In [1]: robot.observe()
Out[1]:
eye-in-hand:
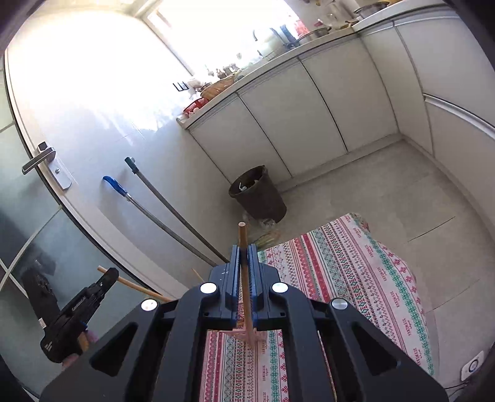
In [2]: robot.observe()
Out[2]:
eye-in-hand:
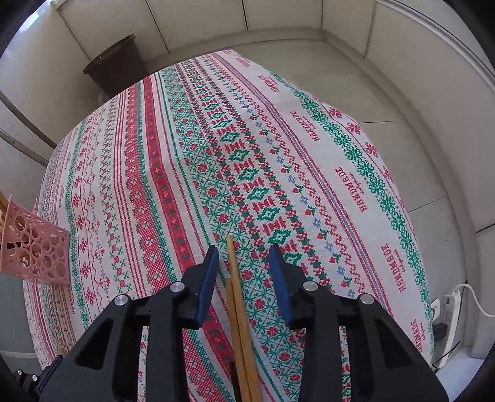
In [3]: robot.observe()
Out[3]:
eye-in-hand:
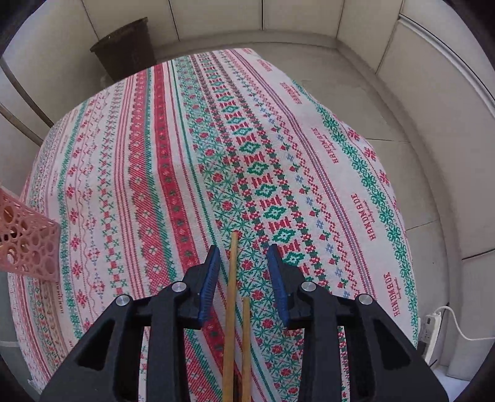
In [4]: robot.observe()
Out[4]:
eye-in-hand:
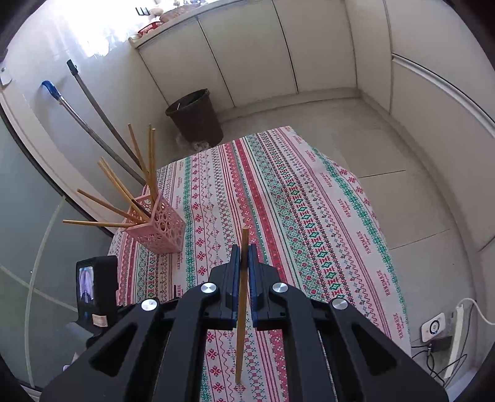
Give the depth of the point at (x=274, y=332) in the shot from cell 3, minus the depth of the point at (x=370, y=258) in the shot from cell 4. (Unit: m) -0.119m
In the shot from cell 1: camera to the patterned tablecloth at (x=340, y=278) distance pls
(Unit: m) about 0.377m
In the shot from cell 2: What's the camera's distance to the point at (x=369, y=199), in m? about 0.127m
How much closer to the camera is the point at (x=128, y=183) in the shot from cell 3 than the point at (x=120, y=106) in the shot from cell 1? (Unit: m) 0.583m
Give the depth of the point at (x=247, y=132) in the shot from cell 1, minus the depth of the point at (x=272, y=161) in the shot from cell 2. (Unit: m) 0.937m
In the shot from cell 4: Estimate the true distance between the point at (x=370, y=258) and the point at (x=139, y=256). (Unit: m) about 0.447m
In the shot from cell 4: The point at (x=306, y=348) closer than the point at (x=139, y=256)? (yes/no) yes
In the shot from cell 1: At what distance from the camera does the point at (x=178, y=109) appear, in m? about 1.137m
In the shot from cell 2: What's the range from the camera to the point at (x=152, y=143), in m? about 0.170m
